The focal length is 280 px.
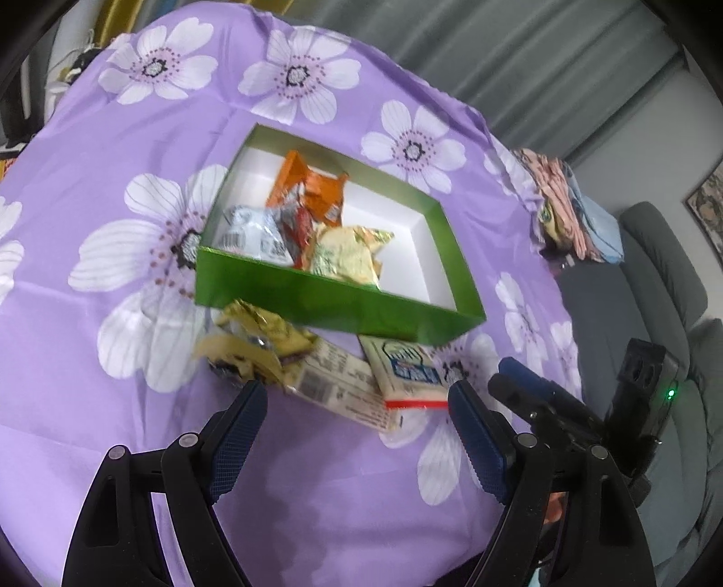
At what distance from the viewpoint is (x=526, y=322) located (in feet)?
1.69

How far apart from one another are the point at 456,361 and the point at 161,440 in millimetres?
306

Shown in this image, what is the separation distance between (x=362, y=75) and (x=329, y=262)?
1.498ft

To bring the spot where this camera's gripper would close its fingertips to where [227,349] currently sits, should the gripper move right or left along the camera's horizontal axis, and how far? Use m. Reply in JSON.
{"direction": "left", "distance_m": 0.077}

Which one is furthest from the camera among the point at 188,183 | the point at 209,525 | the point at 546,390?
the point at 188,183

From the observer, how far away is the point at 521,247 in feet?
2.30

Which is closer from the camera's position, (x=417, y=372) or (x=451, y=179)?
(x=417, y=372)

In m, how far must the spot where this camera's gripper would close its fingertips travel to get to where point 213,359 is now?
0.09

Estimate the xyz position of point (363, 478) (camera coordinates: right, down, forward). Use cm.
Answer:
(0.4, 13.2, 18.8)

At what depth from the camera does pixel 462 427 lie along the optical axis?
94mm

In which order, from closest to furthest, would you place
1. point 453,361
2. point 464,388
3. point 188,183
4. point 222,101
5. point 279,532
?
point 464,388 < point 279,532 < point 188,183 < point 453,361 < point 222,101

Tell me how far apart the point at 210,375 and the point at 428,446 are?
0.647ft

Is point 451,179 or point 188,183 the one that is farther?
point 451,179

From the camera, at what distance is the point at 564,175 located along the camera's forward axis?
62.9 cm

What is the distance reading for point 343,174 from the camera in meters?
0.31

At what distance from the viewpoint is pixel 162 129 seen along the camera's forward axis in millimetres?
240

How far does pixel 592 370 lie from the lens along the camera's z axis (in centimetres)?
60.0

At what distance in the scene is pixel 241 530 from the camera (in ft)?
0.41

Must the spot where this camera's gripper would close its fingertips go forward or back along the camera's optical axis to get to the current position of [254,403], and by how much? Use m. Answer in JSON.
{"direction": "back", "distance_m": 0.034}

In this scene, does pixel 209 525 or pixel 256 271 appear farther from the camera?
pixel 256 271

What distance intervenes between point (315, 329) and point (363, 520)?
6.53 inches

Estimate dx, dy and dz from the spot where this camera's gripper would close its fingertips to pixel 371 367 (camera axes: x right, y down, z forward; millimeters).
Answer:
(11, 15, 98)

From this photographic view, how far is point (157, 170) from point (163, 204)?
57 millimetres

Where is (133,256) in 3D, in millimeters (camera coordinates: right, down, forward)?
(-188, -44, 173)

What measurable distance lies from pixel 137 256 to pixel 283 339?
14.8cm

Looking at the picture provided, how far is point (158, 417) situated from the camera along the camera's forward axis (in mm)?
136

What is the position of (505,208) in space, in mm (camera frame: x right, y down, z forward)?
(365, -247, 591)
